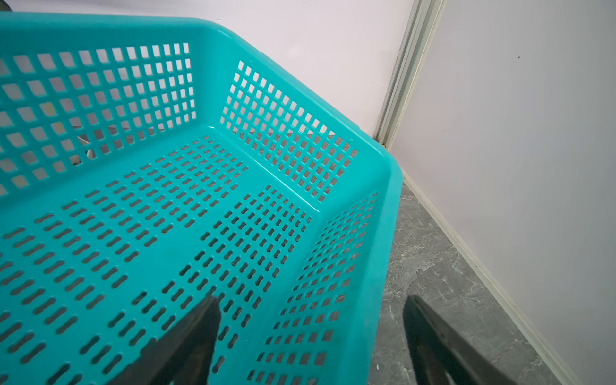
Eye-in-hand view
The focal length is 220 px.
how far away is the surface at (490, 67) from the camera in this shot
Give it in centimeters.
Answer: Somewhere near 30.4 centimeters.
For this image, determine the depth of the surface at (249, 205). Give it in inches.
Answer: The surface at (249, 205) sits about 9.0 inches away.
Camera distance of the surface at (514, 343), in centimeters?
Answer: Estimated at 19.6 centimeters.
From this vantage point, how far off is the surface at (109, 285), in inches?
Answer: It's about 5.6 inches away.
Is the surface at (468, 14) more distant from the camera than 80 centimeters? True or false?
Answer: False.
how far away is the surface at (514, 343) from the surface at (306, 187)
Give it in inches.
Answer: Just about 9.5 inches.
